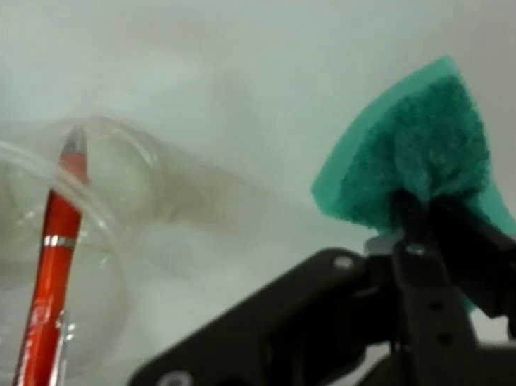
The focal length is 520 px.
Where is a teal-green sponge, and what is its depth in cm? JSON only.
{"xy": [419, 141], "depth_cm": 16.5}
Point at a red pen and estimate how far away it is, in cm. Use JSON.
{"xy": [50, 268], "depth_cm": 17.3}
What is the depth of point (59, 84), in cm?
22.3
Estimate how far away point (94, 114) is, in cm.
22.8
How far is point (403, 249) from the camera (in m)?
0.128
